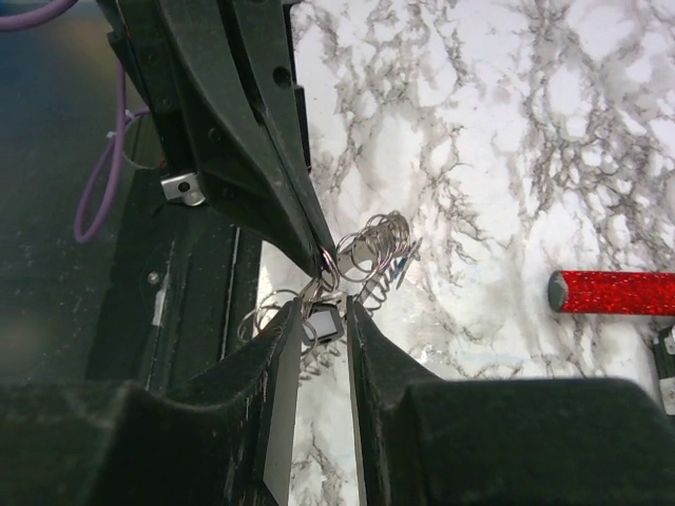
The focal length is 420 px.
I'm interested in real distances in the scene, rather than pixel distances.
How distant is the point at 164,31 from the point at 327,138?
334 mm

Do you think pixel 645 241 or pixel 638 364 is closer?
pixel 638 364

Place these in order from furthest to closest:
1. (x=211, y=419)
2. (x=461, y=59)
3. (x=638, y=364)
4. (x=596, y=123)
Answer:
(x=461, y=59) → (x=596, y=123) → (x=638, y=364) → (x=211, y=419)

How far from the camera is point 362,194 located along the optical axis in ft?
1.480

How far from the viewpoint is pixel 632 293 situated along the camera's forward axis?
0.355 m

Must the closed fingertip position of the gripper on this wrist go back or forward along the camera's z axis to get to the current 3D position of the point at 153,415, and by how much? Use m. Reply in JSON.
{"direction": "back", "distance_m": 0.107}

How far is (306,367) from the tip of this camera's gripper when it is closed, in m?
0.247

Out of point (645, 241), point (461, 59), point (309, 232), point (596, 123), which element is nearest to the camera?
point (309, 232)

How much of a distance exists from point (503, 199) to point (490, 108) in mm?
127

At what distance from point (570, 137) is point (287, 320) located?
0.468 meters

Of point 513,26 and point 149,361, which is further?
point 513,26

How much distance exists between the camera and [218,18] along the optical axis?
158 mm

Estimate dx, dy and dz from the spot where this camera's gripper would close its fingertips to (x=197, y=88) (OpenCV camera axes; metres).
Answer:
(-0.049, -0.084, 0.010)

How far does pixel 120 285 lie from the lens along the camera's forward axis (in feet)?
1.375

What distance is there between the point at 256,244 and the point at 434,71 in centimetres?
31.2

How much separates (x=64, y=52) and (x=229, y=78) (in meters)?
0.561

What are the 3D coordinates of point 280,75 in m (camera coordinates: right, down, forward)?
(-0.025, -0.076, 0.174)

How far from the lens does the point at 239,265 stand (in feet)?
1.404

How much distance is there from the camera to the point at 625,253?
409 millimetres

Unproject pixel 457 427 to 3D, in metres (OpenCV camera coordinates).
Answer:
(0.009, 0.014, 0.033)

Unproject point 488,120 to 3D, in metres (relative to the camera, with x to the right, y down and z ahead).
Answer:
(0.174, -0.158, 0.483)

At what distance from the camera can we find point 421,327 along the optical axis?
390mm

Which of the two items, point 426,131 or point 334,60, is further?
point 334,60

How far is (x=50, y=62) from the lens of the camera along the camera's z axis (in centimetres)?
55.5

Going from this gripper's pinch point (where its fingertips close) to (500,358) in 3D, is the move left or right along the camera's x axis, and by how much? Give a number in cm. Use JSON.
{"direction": "right", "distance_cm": 15.2}

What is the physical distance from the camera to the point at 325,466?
1.137 ft

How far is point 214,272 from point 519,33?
0.491 metres
